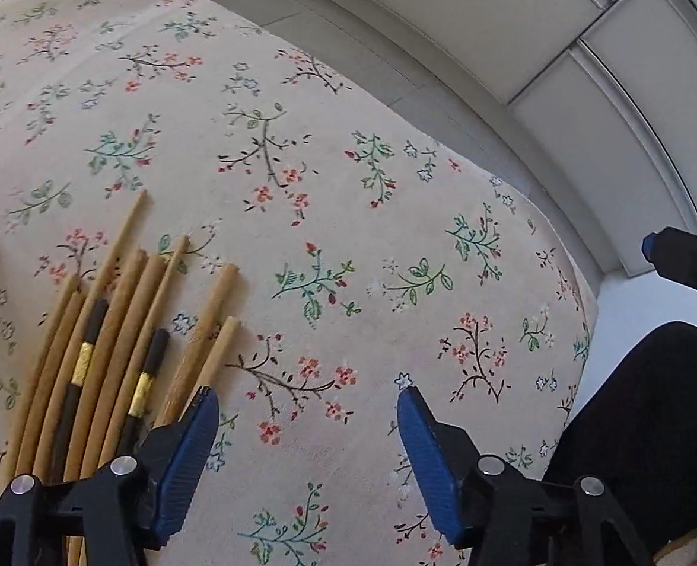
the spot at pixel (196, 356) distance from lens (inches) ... 5.9
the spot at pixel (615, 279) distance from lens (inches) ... 25.3
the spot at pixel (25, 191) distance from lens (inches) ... 5.5
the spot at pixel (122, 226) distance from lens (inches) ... 6.0
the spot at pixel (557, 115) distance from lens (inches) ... 20.2
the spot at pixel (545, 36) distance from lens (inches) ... 16.6
